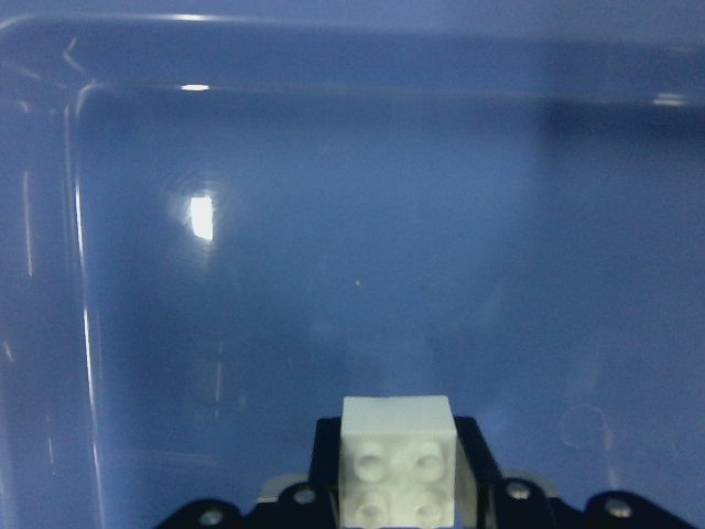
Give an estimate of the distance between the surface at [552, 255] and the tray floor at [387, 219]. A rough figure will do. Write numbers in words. five centimetres
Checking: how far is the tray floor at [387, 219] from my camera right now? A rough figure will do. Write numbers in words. sixteen centimetres
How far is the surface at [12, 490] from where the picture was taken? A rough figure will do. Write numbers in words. seventeen centimetres
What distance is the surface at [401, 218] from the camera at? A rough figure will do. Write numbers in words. sixteen centimetres
